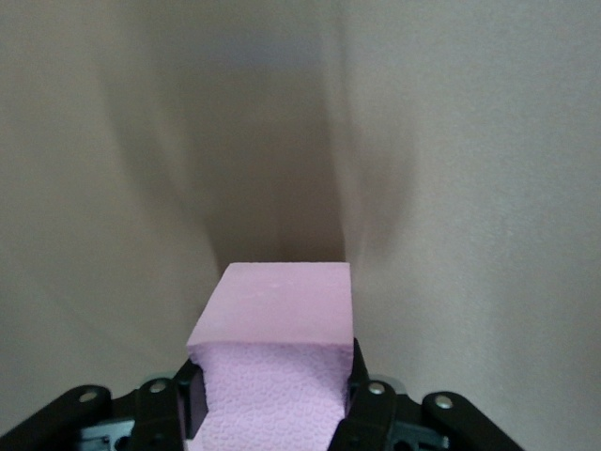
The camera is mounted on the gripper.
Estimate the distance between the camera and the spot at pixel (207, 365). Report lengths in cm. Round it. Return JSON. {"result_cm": 12}
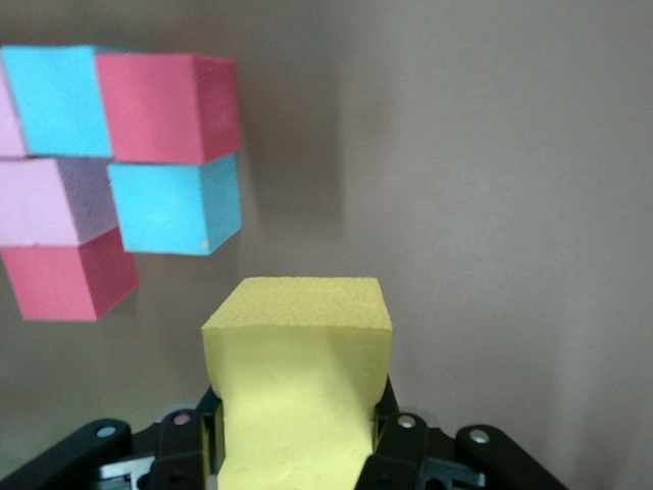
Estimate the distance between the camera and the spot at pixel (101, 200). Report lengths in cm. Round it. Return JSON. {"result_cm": 29}
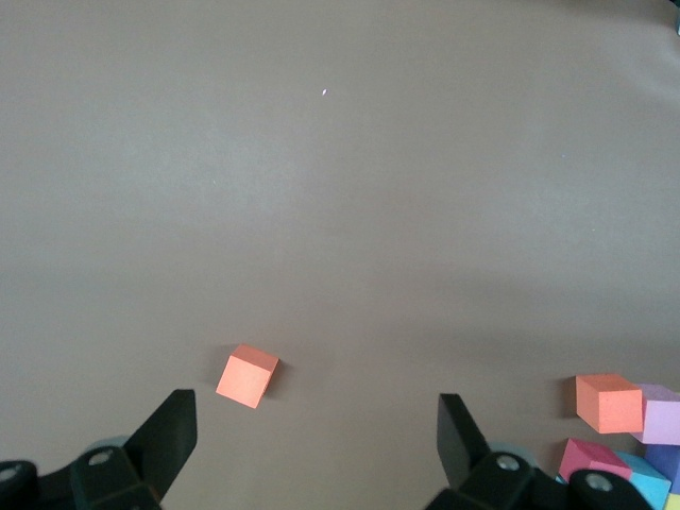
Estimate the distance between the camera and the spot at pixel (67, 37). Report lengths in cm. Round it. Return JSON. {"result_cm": 59}
